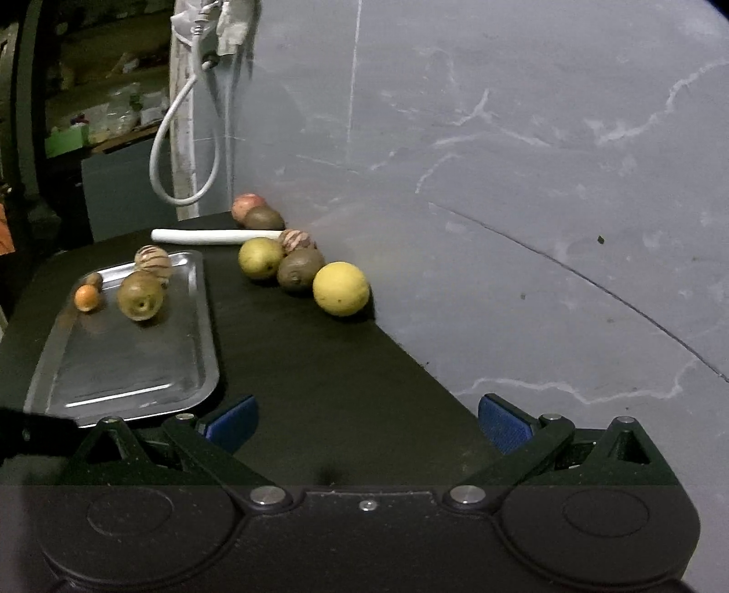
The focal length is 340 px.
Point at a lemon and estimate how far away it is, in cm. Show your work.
Position in the image: (340, 283)
Edges: (321, 269), (361, 309)
Apparent size = √((361 − 321)² + (309 − 269)²) = 57 px
Physical size ≈ 5.7 cm
Depth = focal length × physical size ÷ apparent size = 340 × 5.7 ÷ 57 = 34.0 cm
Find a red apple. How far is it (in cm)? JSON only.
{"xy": [244, 202], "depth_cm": 52.4}
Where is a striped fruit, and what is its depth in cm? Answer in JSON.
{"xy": [150, 258], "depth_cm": 34.4}
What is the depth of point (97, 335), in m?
0.29
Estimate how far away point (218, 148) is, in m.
0.66
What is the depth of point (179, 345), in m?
0.29
